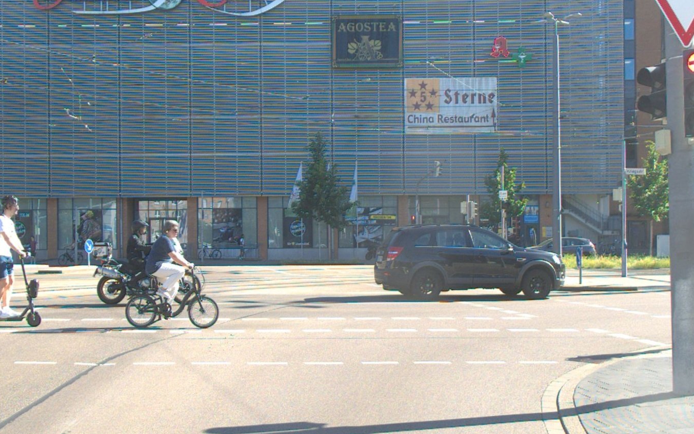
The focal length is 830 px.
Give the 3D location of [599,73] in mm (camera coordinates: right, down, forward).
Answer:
(18934, -10264, 63498)

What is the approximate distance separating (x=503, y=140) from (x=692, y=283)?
131ft

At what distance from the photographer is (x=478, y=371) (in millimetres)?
9751

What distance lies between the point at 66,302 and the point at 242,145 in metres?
45.3

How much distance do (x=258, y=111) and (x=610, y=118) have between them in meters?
26.5

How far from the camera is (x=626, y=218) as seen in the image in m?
69.2

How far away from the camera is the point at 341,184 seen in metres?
62.5

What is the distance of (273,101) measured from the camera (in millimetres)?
62841

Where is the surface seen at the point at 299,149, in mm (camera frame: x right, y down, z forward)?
(-3562, -4869, 62585)

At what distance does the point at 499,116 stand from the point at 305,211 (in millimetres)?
17990

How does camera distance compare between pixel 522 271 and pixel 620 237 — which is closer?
pixel 522 271

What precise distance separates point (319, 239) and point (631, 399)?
55278 mm

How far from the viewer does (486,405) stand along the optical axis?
7889 millimetres

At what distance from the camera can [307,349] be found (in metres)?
11.1

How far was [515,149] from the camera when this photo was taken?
63189mm

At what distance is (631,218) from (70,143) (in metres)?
45.3

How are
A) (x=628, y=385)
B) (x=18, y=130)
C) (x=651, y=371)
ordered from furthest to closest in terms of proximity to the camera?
1. (x=18, y=130)
2. (x=651, y=371)
3. (x=628, y=385)

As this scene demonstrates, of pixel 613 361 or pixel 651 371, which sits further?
pixel 613 361

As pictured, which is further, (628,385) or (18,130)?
(18,130)

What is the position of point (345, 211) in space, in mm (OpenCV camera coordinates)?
(-107, -377, 63205)

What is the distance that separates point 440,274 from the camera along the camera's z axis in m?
19.5

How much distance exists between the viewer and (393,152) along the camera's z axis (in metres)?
62.8

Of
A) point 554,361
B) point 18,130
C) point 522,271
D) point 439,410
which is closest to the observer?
point 439,410
